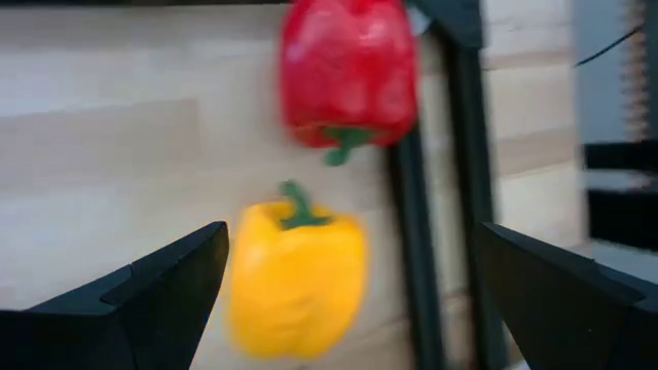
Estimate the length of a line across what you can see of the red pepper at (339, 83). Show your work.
Actual span ≈ 7.4 cm
Endpoints: (279, 83), (416, 83)
Apparent span = 416 - 279 = 137 px
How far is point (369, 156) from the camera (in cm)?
24.0
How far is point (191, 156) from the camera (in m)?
0.206
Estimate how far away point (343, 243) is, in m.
0.171
